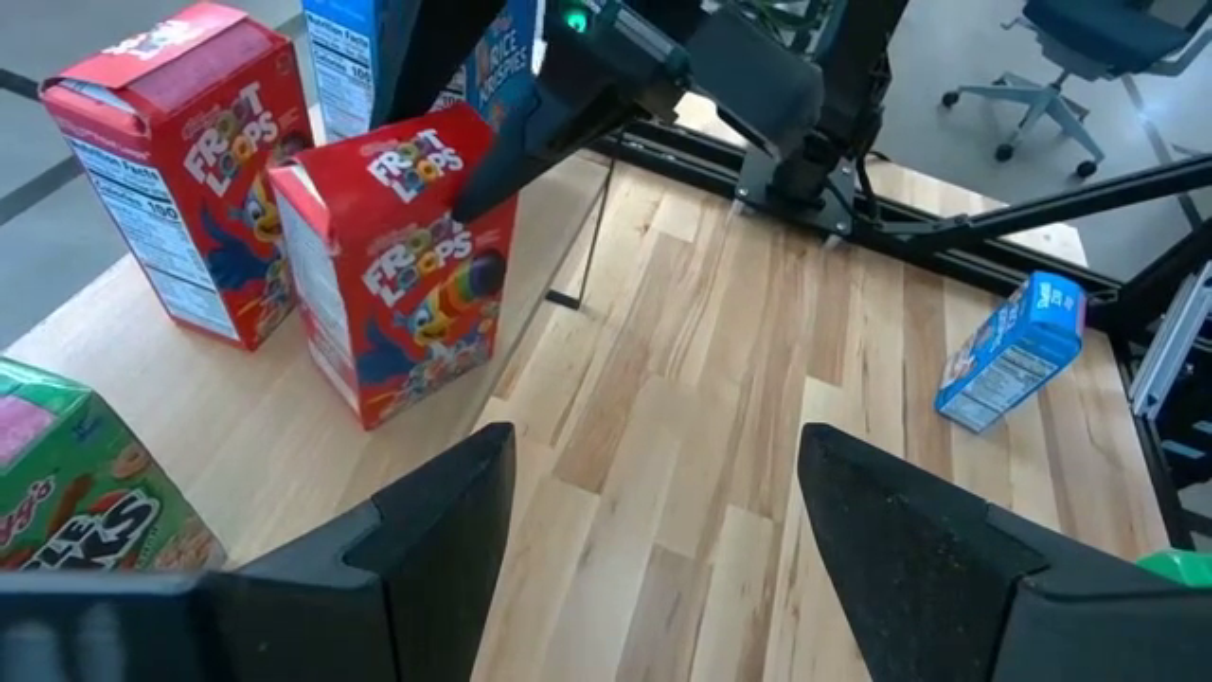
- Swinging the camera to the right, is the red cereal box at pixel (398, 268) lost from view later or earlier than the middle of the current shot?
= earlier
- Within the frame, could more equal-width items be lined up side by side to the right of the green box at pixel (95, 508) than to its left?
= yes
